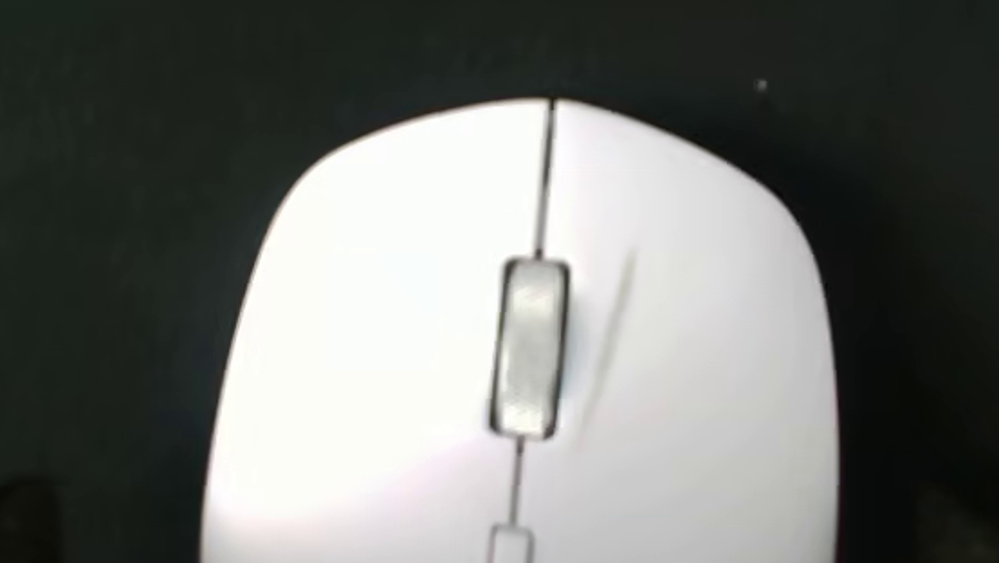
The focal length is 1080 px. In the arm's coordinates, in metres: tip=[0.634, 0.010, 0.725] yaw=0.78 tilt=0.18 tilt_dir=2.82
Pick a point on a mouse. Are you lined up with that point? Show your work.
Mouse: pixel (581, 388)
Spot straight below the gripper: (476, 511)
Gap right in the image ≈ 0.011 m
Gap up in the image ≈ 0.016 m
Image right, in the arm's axes = (cos(yaw), sin(yaw)) = (cos(0.78), sin(0.78)) = (0.711, 0.703)
Image up, in the arm's axes = (-sin(yaw), cos(yaw)) = (-0.703, 0.711)
Move = gap right × image right + gap up × image up = 0.011 × (0.711, 0.703) + 0.016 × (-0.703, 0.711) = (-0.003, 0.019) m
New position = tip + move = (0.634, 0.010) + (-0.003, 0.019) = (0.631, 0.029) m
Distance to move = √((-0.003)² + 0.019²) = 0.019 m
Lined up (within 0.02 m)? 0.019 < 0.02, so yes
